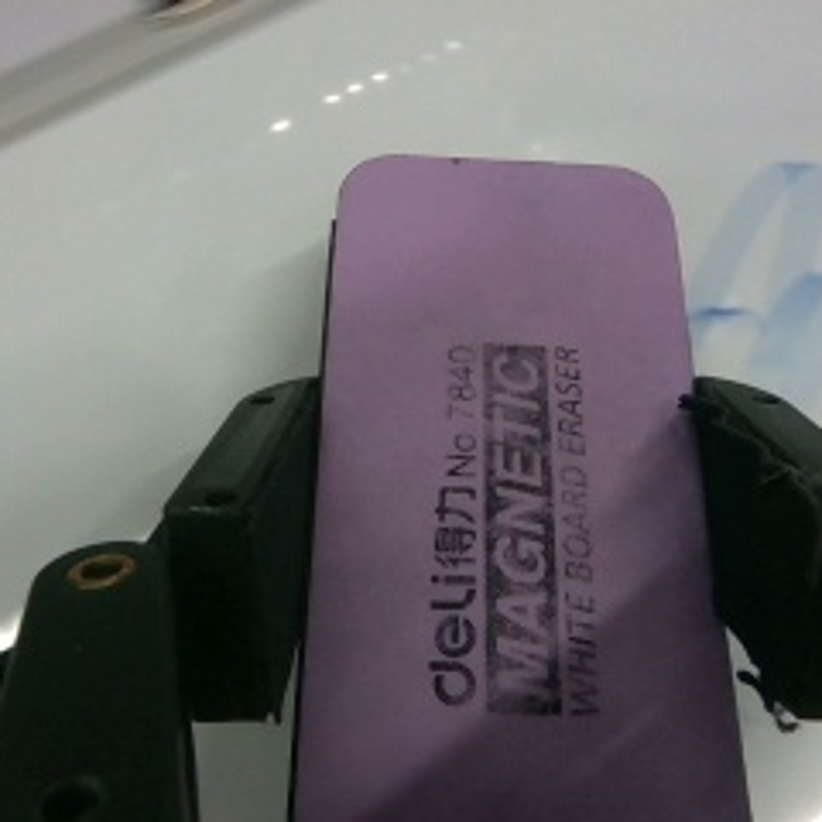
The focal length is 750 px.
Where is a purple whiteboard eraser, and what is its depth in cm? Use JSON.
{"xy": [518, 683], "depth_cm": 7.8}
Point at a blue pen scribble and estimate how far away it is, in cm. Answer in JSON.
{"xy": [768, 309], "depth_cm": 13.8}
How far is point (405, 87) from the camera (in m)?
0.157
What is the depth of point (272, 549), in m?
0.072
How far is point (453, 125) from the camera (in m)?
0.153
